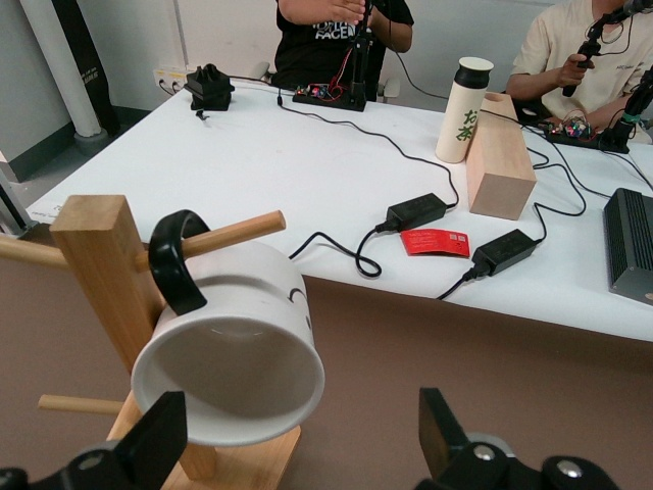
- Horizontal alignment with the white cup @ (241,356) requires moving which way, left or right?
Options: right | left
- left
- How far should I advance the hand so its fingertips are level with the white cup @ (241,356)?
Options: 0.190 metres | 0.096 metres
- 0.096 metres
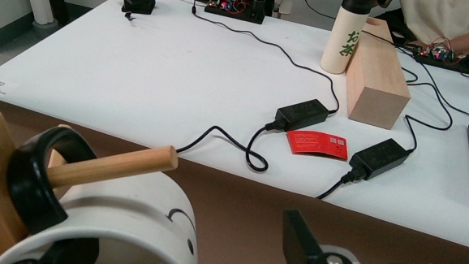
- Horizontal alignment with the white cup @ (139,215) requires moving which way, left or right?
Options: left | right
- left
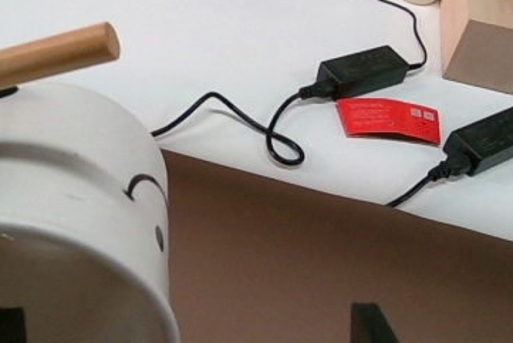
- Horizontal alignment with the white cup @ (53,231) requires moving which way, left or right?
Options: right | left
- left
